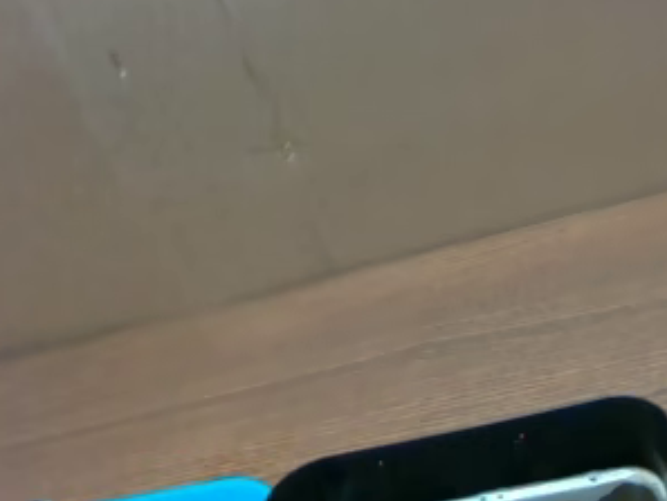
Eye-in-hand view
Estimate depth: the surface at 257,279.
Approx. 67.1 centimetres.
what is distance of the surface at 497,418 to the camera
Approx. 39.4 centimetres.
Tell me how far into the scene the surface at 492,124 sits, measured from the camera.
Approx. 56.9 centimetres.
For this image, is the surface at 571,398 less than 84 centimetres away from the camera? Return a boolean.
True
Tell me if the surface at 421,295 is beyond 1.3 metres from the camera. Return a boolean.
False
